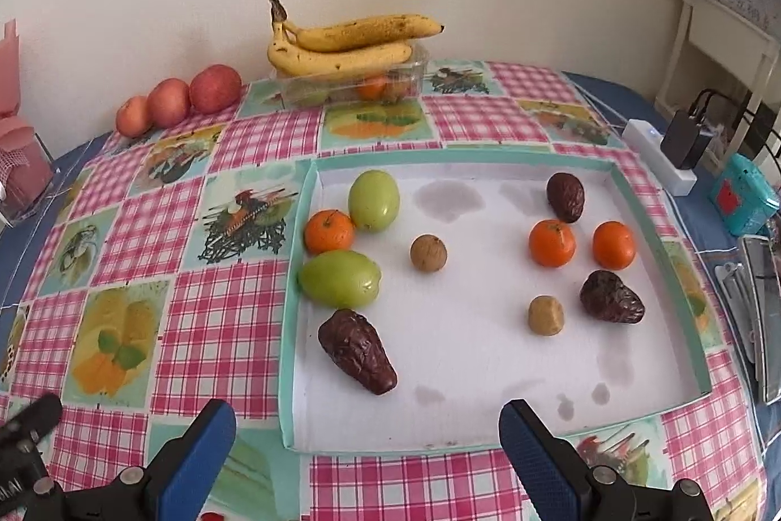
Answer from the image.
If this image were rotated 180 degrees, on which side of the brown fruit seen at (565, 195) would the green fruit seen at (374, 200) be, left or right?
Right.
With x set to the green fruit seen at (374, 200)'s center column, would img[:, x:] contain the brown fruit seen at (565, 195)'s center?
Yes.
